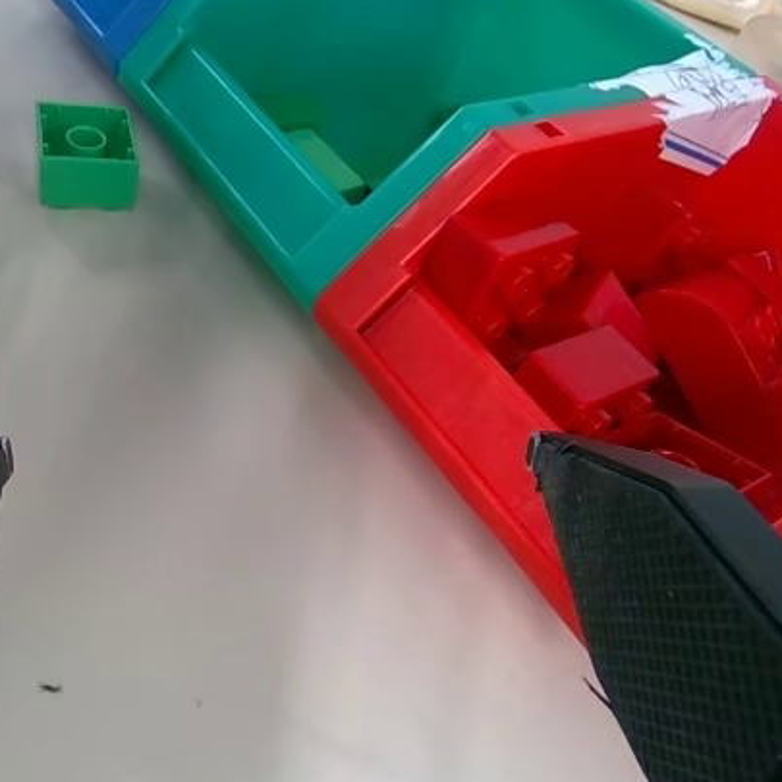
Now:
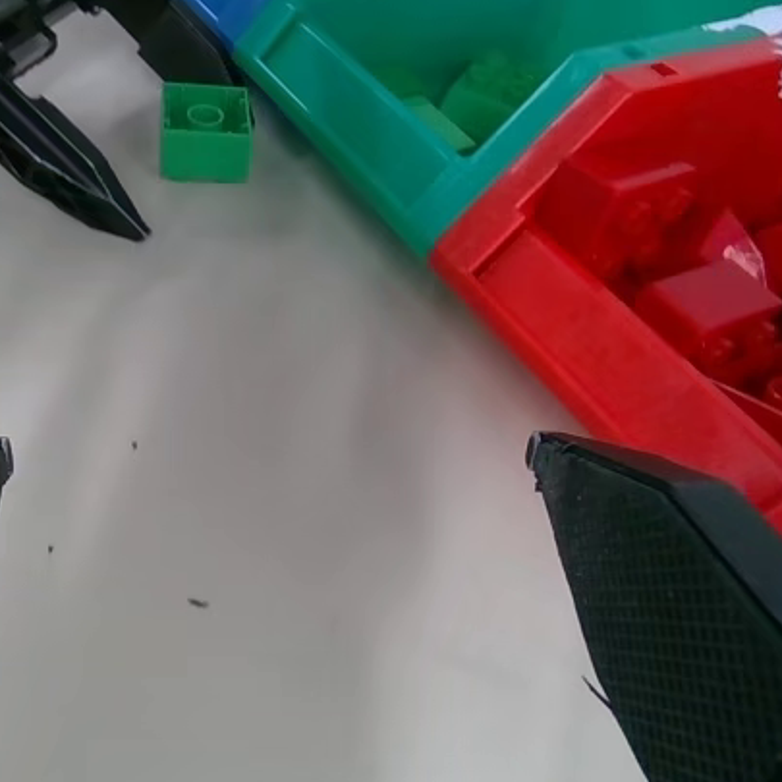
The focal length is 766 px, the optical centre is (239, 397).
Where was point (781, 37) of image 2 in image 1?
[661, 101]
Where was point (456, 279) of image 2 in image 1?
[340, 335]
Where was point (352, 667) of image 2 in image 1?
[214, 765]
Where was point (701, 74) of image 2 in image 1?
[587, 136]
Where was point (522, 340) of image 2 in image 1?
[404, 403]
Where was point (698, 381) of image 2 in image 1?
hidden
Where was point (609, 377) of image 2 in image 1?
[489, 447]
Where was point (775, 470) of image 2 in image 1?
hidden
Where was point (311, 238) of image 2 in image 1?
[196, 277]
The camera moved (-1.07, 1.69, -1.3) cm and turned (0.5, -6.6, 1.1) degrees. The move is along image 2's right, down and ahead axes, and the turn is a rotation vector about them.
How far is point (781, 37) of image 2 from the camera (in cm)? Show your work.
Match in image 1: (661, 101)
Lens distortion: small
Corrected for the turn = (661, 101) rotated by (-0.5, 6.6, -1.1) degrees = (776, 77)
Parallax in y = 77 − 37 = 40 px
Pixels from centre = 77 − 397 = -320 px
Depth = (focal length × move down − pixels from centre × move ahead) ÷ parallax = (766 × 1.69 − (-320) × (-1.3)) ÷ 40 = (1294.54 − 416) ÷ 40 = 878.54 ÷ 40 = 22.0 cm
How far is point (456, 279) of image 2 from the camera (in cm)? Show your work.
Match in image 1: (340, 335)
Lens distortion: small
Corrected for the turn = (340, 335) rotated by (-0.5, 6.6, -1.1) degrees = (430, 338)
Parallax in y = 338 − 279 = 59 px
Pixels from centre = 338 − 397 = -59 px
Depth = (focal length × move down − pixels from centre × move ahead) ÷ parallax = (766 × 1.69 − (-59) × (-1.3)) ÷ 59 = (1294.54 − 76.7) ÷ 59 = 1217.84 ÷ 59 = 20.6 cm
